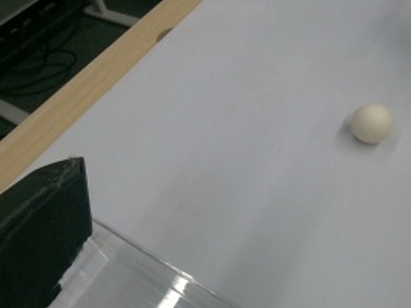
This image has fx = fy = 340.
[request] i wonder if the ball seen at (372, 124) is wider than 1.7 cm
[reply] yes
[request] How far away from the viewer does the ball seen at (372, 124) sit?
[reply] Somewhere near 32.7 cm.
